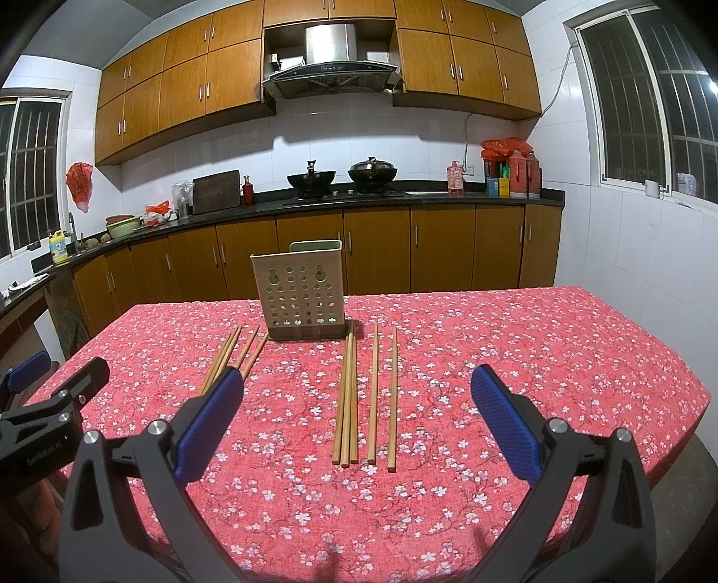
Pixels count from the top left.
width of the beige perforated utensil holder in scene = 12.9 centimeters
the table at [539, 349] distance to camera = 35.2 centimeters
